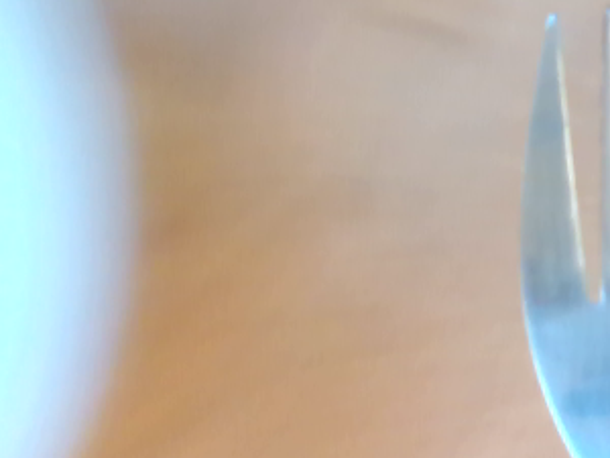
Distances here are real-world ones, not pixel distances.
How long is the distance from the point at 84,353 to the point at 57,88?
4.9 centimetres

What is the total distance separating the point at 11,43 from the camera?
221 mm

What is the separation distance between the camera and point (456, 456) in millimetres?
254

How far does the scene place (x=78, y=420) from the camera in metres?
0.236

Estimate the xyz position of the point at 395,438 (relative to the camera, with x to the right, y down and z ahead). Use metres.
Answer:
(0.018, 0.042, 0.251)

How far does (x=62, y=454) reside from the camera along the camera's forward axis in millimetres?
237

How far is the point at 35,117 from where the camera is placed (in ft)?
0.735

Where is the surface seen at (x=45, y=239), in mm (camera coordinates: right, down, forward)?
(-46, 2, 228)

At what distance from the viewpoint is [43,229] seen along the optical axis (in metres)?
0.227

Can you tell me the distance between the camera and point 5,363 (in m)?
0.226

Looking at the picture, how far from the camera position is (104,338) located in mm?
235

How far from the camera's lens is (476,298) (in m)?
0.251

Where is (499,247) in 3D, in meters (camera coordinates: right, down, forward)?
(0.040, 0.004, 0.251)
